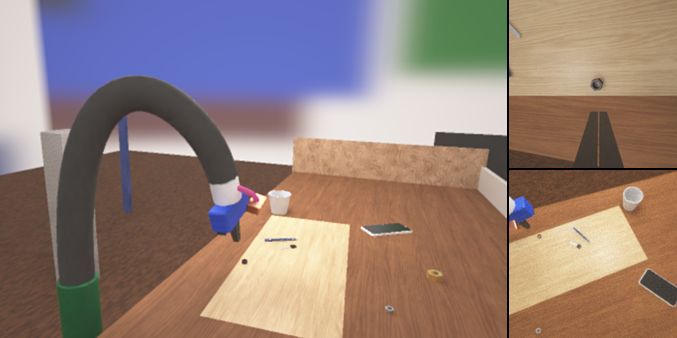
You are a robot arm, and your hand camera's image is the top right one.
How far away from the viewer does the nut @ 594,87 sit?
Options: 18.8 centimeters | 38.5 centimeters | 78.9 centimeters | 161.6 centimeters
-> 18.8 centimeters
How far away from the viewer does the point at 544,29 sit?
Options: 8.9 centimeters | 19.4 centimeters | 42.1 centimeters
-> 19.4 centimeters
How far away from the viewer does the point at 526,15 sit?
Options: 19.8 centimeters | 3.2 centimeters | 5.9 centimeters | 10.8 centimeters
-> 19.8 centimeters
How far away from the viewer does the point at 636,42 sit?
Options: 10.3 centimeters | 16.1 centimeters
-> 16.1 centimeters
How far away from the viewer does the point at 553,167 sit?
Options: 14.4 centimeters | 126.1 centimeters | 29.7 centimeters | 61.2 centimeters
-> 126.1 centimeters
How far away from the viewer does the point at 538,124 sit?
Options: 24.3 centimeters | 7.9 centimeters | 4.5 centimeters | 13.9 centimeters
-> 24.3 centimeters
